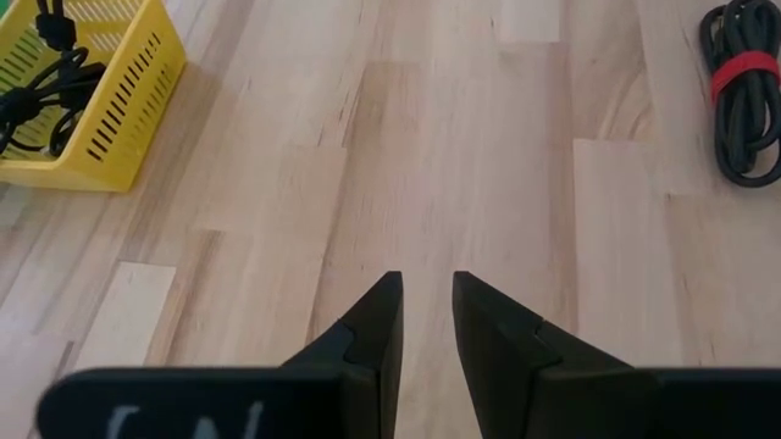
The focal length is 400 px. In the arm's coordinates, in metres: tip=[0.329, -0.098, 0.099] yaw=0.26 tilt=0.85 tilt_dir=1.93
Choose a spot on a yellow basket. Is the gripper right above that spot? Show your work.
Yellow basket: at (120, 139)
Where the gripper would land: (437, 357)
Error right in the image ≈ -0.197 m
Error up in the image ≈ 0.134 m
Image right, in the arm's axes = (cos(yaw), sin(yaw)) = (cos(0.26), sin(0.26)) = (0.966, 0.257)
Image up, in the arm's axes = (-sin(yaw), cos(yaw)) = (-0.257, 0.966)
Move = error right × image right + error up × image up = -0.197 × (0.966, 0.257) + 0.134 × (-0.257, 0.966) = (-0.225, 0.079) m
Goal = tip + move = (0.329, -0.098) + (-0.225, 0.079) = (0.104, -0.019) m
Length of the move = √((-0.225)² + 0.079²) = 0.238 m
Lined up (within 0.02 m)? 0.238 ≥ 0.02, so no
